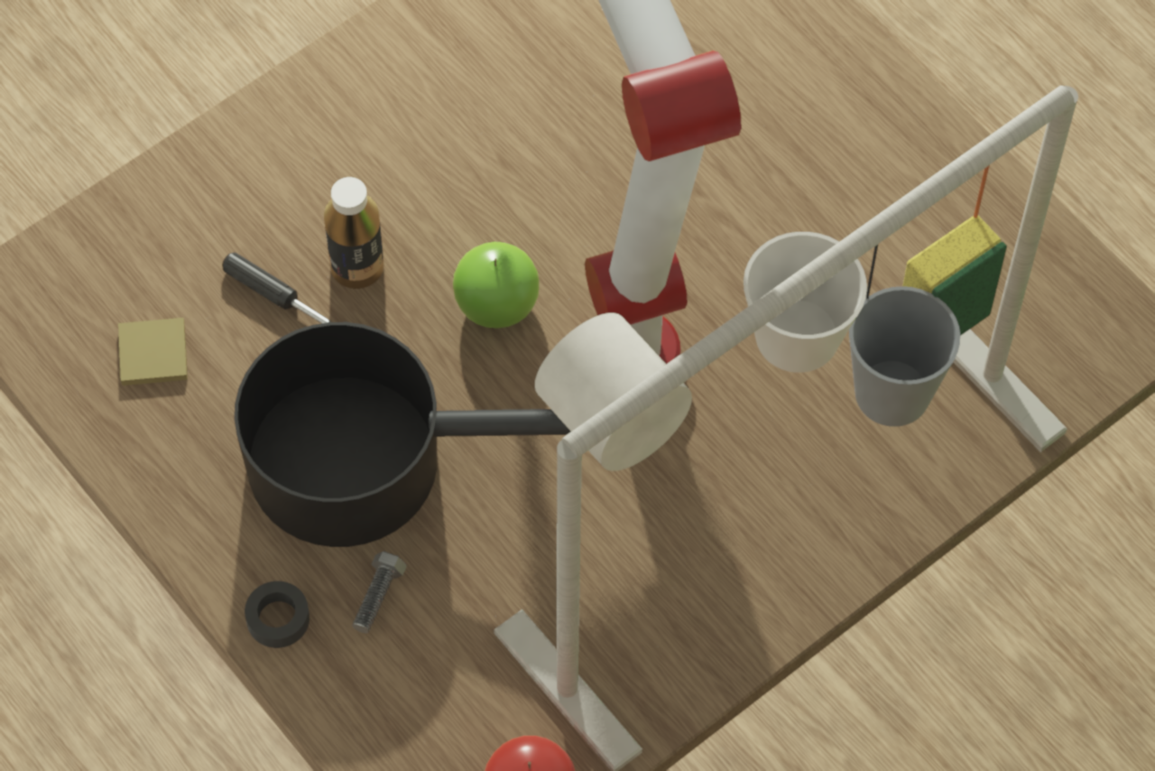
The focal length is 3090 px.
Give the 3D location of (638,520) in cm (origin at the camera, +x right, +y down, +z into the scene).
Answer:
(5.2, 11.6, 265.0)

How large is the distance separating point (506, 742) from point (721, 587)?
0.807ft

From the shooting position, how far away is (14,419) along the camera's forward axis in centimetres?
375.2

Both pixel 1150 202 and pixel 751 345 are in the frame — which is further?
pixel 1150 202

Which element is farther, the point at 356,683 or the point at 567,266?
the point at 567,266

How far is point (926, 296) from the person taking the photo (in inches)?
92.66

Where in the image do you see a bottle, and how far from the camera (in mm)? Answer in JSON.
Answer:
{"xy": [354, 235], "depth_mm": 2676}

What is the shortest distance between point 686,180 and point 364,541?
19.83 inches

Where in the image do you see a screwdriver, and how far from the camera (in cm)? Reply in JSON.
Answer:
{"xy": [266, 284], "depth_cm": 273.3}

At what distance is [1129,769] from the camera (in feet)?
11.64

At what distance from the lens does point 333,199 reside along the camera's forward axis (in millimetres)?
2653

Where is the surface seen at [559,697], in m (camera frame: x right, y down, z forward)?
(-0.015, 0.258, 2.561)

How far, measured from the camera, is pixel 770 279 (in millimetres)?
2307

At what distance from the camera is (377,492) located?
8.387 feet

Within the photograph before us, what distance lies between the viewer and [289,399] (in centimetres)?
269.8

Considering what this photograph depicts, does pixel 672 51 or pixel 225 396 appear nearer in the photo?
pixel 672 51

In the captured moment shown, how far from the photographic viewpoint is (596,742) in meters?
2.54

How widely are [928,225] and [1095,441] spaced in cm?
102.8

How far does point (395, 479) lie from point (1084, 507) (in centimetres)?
137.4
